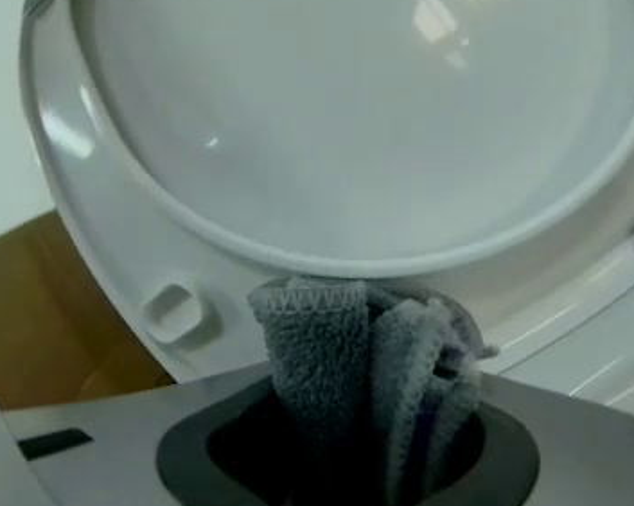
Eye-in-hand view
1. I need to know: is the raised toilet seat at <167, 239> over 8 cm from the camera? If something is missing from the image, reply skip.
yes
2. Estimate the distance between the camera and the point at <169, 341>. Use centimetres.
13.3 cm
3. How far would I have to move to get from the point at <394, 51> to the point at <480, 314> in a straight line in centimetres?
11.2 cm
